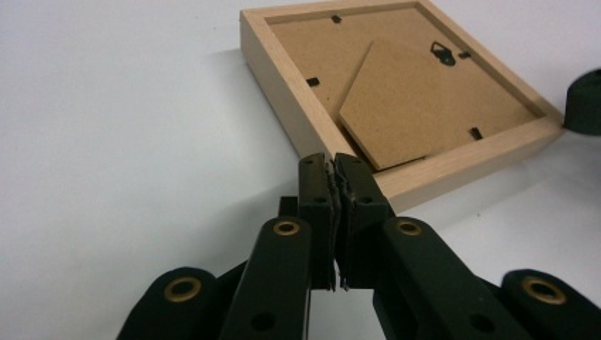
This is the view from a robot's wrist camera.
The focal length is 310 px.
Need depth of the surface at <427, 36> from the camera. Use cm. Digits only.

17.8

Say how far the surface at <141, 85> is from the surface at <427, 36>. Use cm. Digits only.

16.2

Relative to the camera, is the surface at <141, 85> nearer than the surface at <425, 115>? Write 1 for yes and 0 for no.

0

